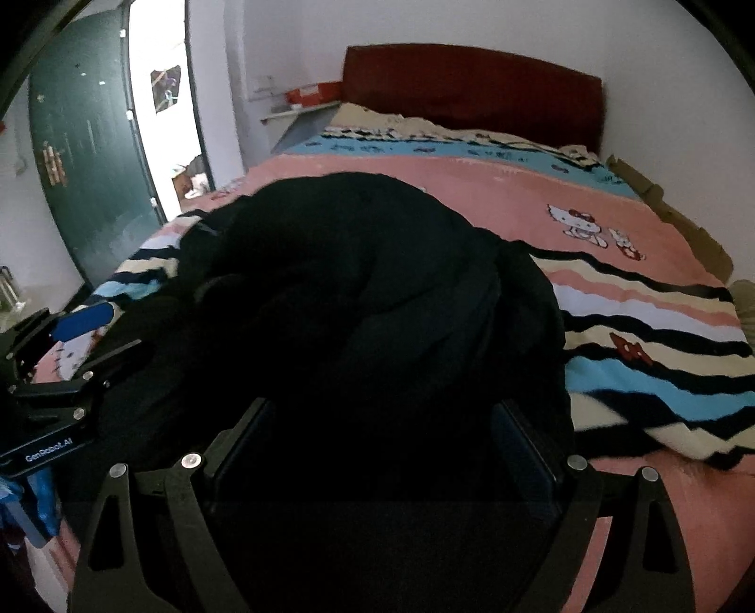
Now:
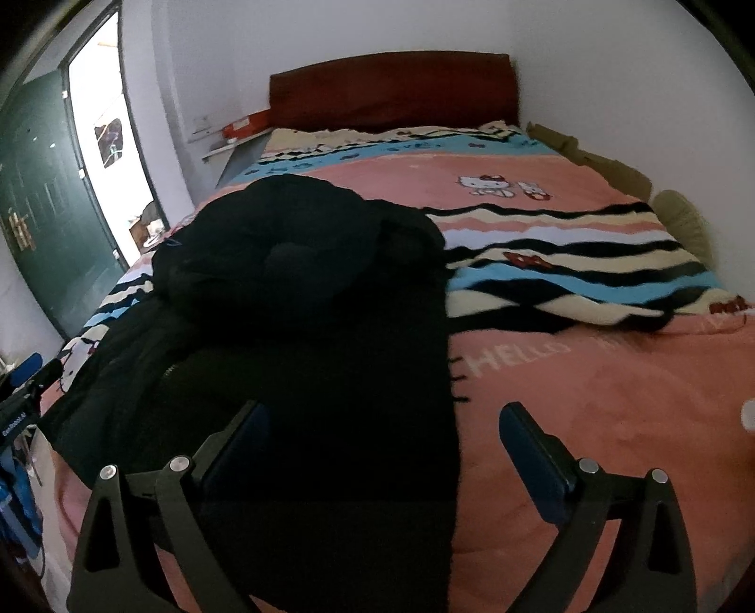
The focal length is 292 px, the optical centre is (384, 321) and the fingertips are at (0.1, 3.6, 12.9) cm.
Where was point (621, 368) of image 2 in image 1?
[689, 509]
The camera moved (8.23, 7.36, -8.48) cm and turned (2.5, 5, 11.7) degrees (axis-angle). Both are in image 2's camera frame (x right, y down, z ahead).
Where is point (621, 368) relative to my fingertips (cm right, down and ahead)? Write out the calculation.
Same point in image 1: (689, 509)
Lens distortion: too large to triangulate
Estimated depth: about 19.8 cm
Right of the camera: about 21.7 cm
Down from the camera: about 4.4 cm
From the fingertips = (right, down, depth) - fingertips = (21.7, 4.4, 19.8) - (0.1, 3.6, 12.9) = (21.6, 0.8, 6.9) cm
Would the fingertips close on that exact spot? no
